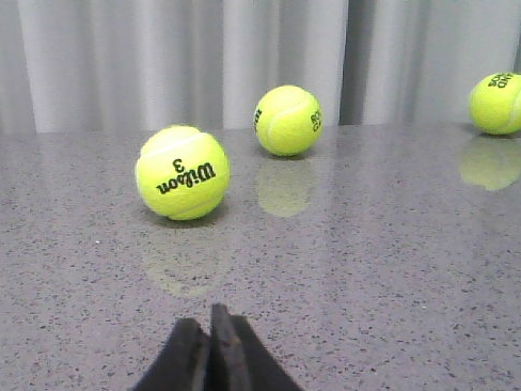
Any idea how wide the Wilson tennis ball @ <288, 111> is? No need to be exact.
About 6 centimetres.
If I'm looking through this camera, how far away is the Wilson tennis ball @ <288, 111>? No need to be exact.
About 50 centimetres.
